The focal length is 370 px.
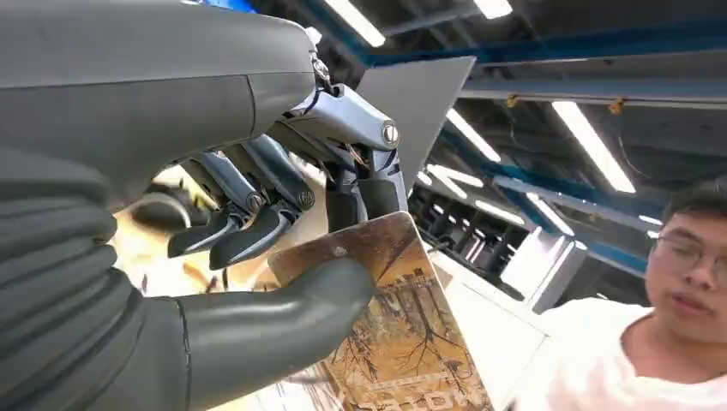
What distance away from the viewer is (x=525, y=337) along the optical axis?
0.487 metres

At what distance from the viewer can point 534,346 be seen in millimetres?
496
